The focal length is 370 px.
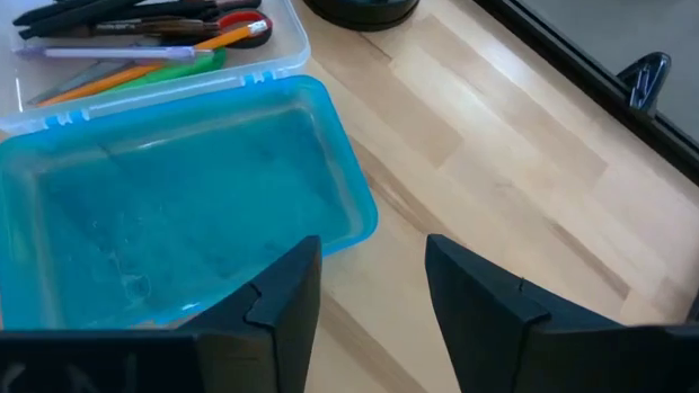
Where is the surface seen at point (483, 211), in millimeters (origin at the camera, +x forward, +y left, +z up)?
(299, -109, -12)

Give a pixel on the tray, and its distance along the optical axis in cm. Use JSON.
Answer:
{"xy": [159, 42], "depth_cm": 28.5}

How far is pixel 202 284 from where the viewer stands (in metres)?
0.241

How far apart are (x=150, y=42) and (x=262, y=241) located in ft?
0.596

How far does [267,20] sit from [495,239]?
25.9 centimetres

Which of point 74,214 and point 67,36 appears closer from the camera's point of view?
point 74,214

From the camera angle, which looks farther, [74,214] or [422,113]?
[422,113]

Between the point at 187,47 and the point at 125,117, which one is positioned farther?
the point at 187,47

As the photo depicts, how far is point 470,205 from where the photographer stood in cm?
29.9

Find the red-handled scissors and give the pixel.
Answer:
[220,0]

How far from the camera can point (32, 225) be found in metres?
0.227

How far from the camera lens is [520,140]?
330 mm

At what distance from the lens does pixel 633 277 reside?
30.3cm

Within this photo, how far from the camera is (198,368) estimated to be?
0.034m

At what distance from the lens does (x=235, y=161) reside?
273 mm

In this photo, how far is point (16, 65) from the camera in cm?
26.6

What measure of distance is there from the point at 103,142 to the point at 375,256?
0.681ft

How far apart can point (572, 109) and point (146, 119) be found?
0.372 meters

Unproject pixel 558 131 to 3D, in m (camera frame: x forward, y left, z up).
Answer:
(0.342, -0.195, 0.061)
